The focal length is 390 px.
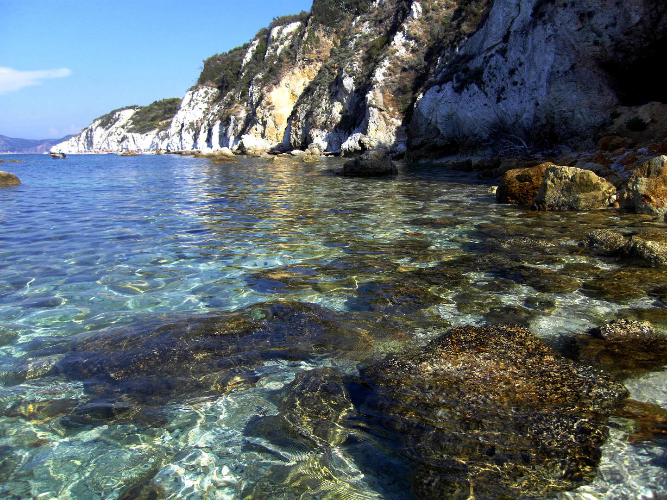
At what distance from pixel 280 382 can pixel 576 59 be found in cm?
1882

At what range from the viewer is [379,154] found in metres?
16.6

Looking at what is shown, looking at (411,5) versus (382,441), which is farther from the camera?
(411,5)

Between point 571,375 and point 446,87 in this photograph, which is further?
point 446,87

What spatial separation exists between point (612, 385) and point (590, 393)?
190 millimetres

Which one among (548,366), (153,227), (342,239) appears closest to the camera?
(548,366)

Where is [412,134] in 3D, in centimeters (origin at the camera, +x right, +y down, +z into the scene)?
(484, -710, 2433)

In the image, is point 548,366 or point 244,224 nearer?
point 548,366

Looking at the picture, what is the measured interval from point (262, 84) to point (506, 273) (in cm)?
4872

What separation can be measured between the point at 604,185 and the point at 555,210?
46.4 inches

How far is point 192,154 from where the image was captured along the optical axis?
166 feet

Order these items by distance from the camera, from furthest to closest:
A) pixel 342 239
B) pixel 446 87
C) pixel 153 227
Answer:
1. pixel 446 87
2. pixel 153 227
3. pixel 342 239

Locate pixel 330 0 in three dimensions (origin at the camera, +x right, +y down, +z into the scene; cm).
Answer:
(-29, -2830, 4475)

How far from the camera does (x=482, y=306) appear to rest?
3527mm

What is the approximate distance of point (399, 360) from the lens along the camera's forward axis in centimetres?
259

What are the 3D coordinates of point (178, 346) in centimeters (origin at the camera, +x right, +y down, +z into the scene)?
(-114, 71, 290)

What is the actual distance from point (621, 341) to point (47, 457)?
3512 millimetres

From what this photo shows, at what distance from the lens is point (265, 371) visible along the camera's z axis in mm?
2627

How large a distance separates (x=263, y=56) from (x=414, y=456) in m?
57.9

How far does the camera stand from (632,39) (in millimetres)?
14445

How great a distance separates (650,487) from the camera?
5.28 ft

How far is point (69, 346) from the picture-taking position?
3.01m

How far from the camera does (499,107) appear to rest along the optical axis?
19109mm
